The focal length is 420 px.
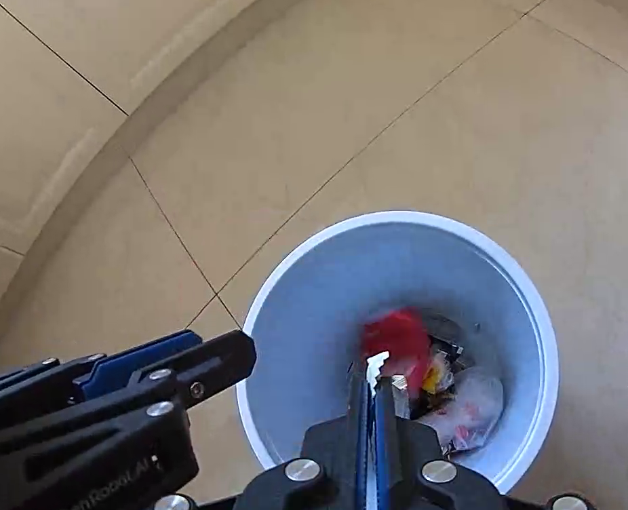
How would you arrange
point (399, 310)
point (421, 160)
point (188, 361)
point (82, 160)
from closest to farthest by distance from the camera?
point (188, 361), point (399, 310), point (421, 160), point (82, 160)

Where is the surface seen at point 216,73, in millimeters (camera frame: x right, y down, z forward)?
(-223, -402, 849)

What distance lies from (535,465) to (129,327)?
67.7 centimetres

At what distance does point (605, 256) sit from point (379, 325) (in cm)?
30.8

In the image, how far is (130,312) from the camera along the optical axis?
0.710m

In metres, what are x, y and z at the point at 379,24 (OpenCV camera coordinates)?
(0.113, -0.457, 0.725)

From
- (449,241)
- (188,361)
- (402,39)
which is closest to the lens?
(188,361)

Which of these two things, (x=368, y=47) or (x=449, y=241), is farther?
(x=368, y=47)

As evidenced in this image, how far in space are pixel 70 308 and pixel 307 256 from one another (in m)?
0.728

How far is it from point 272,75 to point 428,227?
605mm

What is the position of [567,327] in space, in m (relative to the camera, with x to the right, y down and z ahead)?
(0.302, 0.082, 0.428)

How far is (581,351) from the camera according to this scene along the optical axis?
411mm

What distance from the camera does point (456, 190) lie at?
0.545 metres

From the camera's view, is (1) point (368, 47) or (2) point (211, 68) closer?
(1) point (368, 47)

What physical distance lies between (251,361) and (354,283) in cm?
21.6

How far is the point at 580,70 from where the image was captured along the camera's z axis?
53.3 centimetres

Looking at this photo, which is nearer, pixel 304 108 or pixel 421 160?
pixel 421 160

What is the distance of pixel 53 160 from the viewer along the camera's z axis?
74.5cm

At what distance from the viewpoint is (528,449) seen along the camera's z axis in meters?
0.211

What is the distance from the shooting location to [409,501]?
0.070m

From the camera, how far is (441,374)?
40.7cm

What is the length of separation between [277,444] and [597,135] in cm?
58.1

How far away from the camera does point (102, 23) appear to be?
62.0cm
